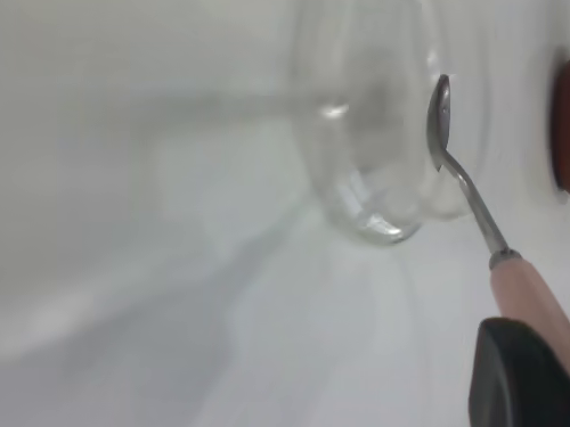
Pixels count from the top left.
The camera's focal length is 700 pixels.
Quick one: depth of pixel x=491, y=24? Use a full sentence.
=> In this image, the depth of pixel x=491, y=24 is roughly 0.311 m.
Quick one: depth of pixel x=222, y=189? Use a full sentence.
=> In this image, the depth of pixel x=222, y=189 is roughly 0.161 m.
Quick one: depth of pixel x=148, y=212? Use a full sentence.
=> In this image, the depth of pixel x=148, y=212 is roughly 0.142 m.
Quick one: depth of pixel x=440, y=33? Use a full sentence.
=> In this image, the depth of pixel x=440, y=33 is roughly 0.262 m.
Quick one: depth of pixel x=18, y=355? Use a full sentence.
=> In this image, the depth of pixel x=18, y=355 is roughly 0.119 m.
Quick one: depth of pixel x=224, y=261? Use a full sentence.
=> In this image, the depth of pixel x=224, y=261 is roughly 0.162 m.
